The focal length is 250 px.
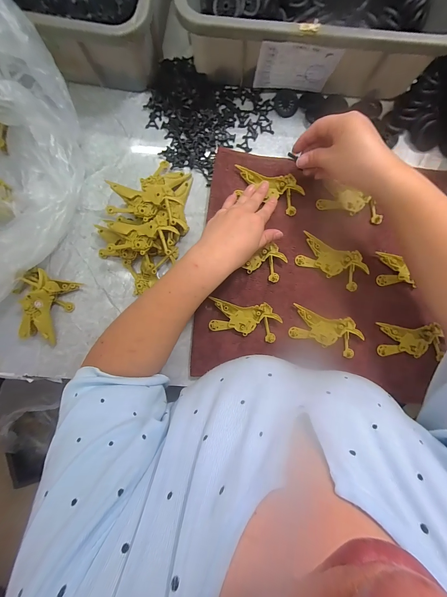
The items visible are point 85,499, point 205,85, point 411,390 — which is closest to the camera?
point 85,499

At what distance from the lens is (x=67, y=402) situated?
27.0cm

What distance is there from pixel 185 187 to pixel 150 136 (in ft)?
0.329

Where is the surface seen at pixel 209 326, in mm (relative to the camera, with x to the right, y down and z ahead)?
(-20, 41, 367)

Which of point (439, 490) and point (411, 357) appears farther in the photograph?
point (411, 357)

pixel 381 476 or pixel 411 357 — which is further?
pixel 411 357

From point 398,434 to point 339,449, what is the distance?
0.071 m

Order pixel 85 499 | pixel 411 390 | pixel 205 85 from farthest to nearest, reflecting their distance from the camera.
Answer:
pixel 205 85
pixel 411 390
pixel 85 499

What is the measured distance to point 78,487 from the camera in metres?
0.192

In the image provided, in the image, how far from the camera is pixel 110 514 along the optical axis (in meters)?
0.175

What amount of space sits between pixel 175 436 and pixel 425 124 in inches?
21.11

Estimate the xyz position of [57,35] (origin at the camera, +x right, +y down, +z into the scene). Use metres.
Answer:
(-0.208, -0.330, 0.308)

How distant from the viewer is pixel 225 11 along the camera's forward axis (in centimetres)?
34.7

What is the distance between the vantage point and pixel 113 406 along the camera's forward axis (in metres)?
0.258

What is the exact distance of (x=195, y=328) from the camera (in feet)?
1.215

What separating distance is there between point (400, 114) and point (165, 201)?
1.261ft

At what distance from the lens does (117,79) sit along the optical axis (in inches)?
14.51

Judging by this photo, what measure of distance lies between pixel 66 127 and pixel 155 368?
354 mm

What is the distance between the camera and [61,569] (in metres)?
0.151

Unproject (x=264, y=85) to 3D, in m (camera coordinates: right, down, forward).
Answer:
(0.064, -0.328, 0.380)

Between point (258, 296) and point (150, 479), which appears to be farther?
point (258, 296)

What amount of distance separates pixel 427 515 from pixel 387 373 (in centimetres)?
19.5

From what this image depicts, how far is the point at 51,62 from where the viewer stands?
1.019 feet
